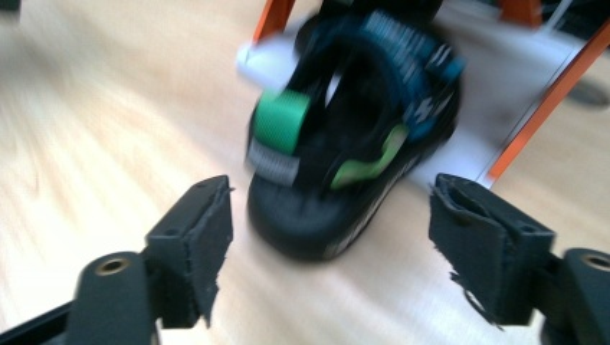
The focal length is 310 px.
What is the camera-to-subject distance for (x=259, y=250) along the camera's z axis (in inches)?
7.43

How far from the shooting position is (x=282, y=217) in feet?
0.548

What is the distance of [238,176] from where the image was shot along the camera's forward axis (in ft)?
0.727

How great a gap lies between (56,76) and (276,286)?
0.283 m

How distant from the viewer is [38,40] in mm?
320

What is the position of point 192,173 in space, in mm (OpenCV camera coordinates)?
(-80, 1, 223)

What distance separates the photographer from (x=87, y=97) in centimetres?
27.0

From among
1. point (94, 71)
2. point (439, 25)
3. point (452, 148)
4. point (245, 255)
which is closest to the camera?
point (245, 255)

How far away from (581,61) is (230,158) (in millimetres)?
224

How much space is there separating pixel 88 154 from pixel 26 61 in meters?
0.158

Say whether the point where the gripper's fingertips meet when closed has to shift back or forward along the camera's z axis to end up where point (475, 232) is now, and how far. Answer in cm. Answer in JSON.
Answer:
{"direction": "back", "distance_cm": 3.5}

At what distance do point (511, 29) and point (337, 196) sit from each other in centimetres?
30.5

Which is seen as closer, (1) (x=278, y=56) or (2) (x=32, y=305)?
(2) (x=32, y=305)

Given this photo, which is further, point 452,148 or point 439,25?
point 439,25

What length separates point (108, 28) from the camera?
339mm

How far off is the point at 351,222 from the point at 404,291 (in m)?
0.052

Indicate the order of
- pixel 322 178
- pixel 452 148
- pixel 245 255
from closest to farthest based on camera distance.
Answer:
pixel 322 178 < pixel 245 255 < pixel 452 148

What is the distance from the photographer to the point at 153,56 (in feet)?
1.008

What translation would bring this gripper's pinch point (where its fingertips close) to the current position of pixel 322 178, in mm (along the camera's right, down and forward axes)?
(0, -3, 44)

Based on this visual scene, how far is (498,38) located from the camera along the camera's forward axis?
319mm

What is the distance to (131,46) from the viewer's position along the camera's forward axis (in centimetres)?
31.7

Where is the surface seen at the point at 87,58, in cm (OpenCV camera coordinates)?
(-21.3, -11.2, 30.4)

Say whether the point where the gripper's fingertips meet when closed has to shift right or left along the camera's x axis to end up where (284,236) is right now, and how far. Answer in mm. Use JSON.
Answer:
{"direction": "left", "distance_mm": 20}

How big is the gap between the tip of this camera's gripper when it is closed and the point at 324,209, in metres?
0.056

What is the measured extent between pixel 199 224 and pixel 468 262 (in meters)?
0.068

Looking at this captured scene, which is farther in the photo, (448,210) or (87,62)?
(87,62)

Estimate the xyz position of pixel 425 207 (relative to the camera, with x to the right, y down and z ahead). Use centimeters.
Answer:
(8.1, 2.4, 20.9)
